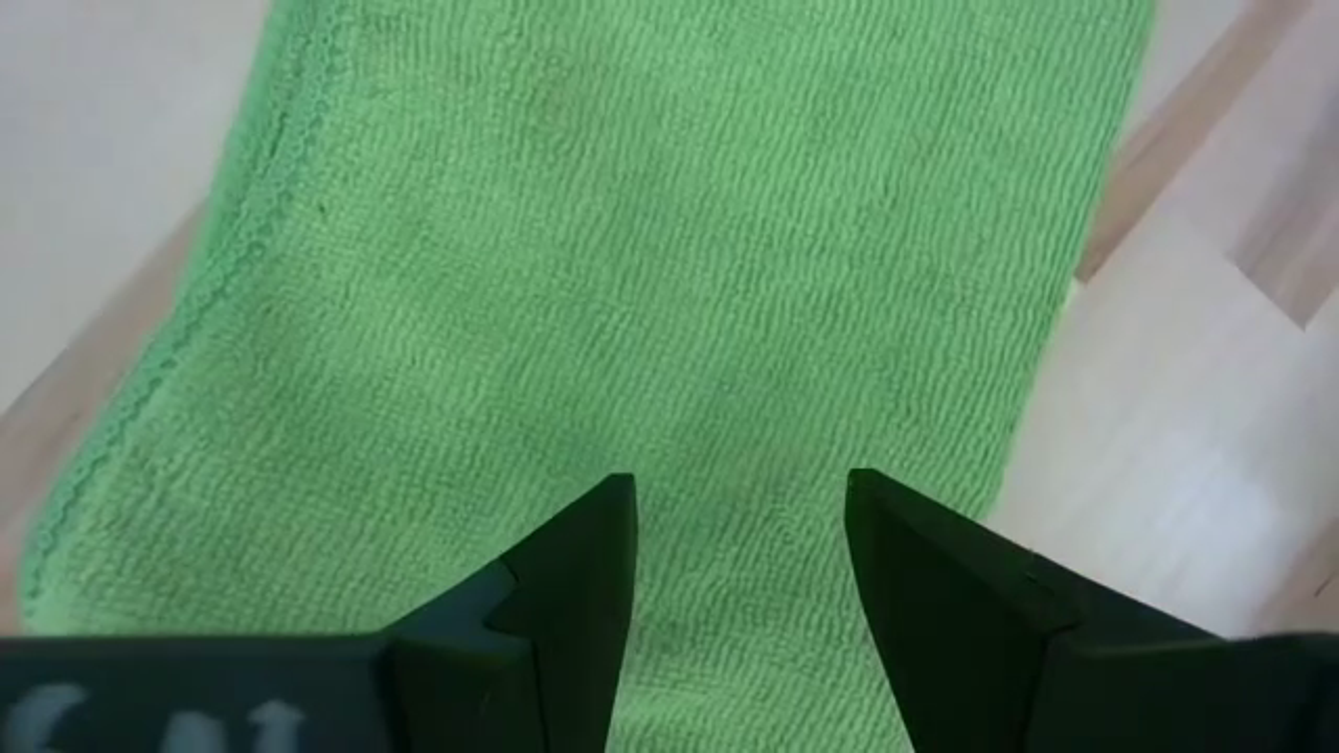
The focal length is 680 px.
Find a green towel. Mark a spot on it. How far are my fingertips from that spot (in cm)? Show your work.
Where the fingertips would meet: pixel (738, 502), depth ~ 11.0 cm
Green towel: pixel (657, 239), depth ~ 12.3 cm
Forward = object depth - fingertip depth = 12.3 - 11.0 = 1.3 cm
Right of the fingertips ~ -1.3 cm
Down from the fingertips ~ -4.5 cm
Distance = sqrt(forward**2 + right**2 + down**2) = sqrt(1.3**2 + (-1.3)**2 + (-4.5)**2) = 4.9 cm
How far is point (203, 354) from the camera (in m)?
0.114
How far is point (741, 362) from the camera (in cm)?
12.6
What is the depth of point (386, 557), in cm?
11.8
